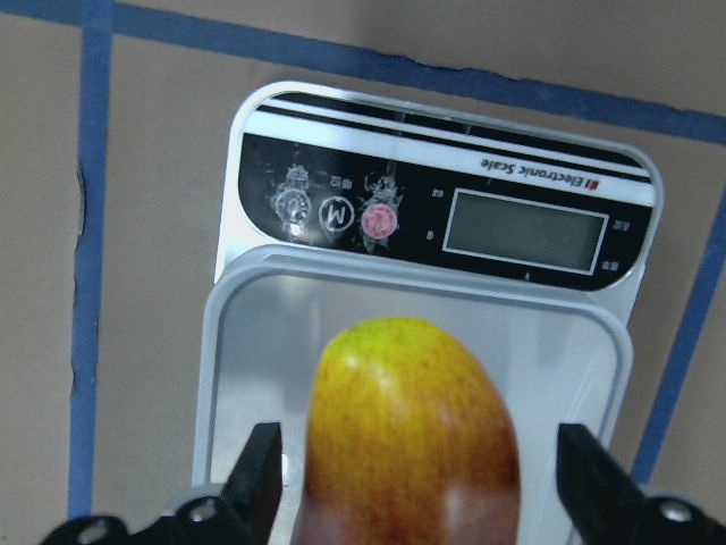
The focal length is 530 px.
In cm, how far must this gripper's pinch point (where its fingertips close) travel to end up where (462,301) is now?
3.9

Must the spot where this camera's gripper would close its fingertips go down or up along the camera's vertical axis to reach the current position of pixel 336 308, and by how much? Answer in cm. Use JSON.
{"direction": "up", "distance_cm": 2.6}

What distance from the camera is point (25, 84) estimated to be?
0.183 metres

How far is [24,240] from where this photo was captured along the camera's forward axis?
19.8 cm

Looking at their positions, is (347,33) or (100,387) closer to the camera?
(347,33)

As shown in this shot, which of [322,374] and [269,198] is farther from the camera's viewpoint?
[269,198]

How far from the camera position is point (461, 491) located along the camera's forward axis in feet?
0.435

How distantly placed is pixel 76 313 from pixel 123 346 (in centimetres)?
2.2

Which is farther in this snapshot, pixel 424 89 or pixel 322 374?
pixel 424 89

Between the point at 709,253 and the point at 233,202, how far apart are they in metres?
0.188

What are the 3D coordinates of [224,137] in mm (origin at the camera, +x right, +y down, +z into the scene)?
(-54, -48, 192)

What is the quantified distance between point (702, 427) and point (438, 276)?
155 mm

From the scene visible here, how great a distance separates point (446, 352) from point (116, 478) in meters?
0.168

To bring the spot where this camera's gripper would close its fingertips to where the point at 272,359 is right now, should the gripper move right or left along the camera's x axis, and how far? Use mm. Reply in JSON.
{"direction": "left", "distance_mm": 45}

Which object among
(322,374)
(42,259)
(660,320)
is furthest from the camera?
(660,320)

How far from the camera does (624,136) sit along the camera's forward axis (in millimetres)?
201

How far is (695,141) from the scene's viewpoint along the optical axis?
0.203m

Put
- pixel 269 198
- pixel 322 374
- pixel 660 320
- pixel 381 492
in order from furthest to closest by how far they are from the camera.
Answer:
pixel 660 320, pixel 269 198, pixel 322 374, pixel 381 492

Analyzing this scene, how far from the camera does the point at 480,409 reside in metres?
0.141

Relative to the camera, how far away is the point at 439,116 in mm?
176

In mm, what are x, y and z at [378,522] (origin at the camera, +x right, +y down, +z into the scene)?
(1, 63, 132)

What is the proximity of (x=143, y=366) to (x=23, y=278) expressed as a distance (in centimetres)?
5.6

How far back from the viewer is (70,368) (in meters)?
0.214

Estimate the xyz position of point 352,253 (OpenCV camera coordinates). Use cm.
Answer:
(-0.7, -0.6, 18.5)

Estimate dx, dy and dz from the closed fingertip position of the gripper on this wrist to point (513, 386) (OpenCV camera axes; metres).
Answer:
(0.038, 0.002, 0.028)

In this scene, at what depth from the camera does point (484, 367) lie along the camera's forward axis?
185mm

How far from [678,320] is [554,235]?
0.082 meters
